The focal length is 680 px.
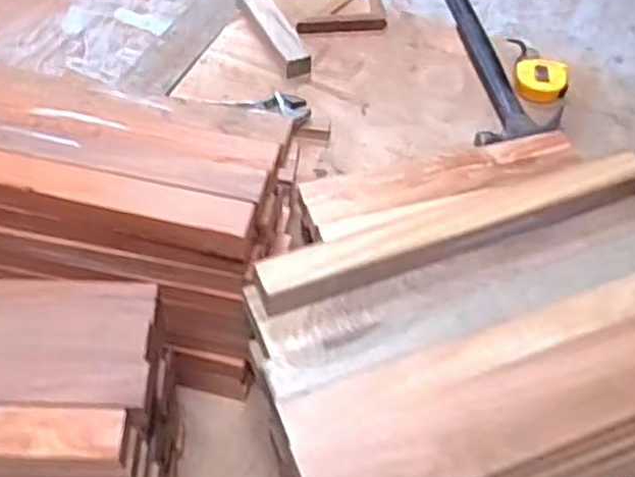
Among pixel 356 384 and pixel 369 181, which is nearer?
pixel 356 384

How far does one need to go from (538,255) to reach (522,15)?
6.207 feet

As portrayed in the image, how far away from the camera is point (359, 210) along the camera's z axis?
74.1cm

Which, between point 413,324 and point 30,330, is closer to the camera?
point 30,330

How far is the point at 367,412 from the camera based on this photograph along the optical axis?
0.470 m

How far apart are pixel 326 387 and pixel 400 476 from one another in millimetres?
72

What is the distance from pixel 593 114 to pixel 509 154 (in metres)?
0.241

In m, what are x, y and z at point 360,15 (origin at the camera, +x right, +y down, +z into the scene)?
(0.067, -0.352, 1.058)

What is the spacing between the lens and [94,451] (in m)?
0.410

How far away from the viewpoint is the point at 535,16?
87.21 inches

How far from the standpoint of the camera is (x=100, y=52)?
79.10 inches

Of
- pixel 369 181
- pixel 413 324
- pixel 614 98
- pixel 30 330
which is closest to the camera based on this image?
pixel 30 330

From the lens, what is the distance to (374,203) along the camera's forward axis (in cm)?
74.6

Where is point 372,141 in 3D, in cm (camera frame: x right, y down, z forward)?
(7.3, -13.3, 92.2)

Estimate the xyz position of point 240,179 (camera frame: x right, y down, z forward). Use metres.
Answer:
(-0.058, -0.044, 0.500)

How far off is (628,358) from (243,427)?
36.3 cm

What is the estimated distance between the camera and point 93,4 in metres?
2.151

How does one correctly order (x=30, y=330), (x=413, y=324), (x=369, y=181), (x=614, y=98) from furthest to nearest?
(x=614, y=98)
(x=369, y=181)
(x=413, y=324)
(x=30, y=330)

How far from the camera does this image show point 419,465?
0.450 m

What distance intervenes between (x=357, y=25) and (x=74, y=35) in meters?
1.351

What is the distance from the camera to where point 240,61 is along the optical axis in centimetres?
99.2

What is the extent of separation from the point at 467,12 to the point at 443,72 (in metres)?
0.131

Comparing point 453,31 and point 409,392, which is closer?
point 409,392
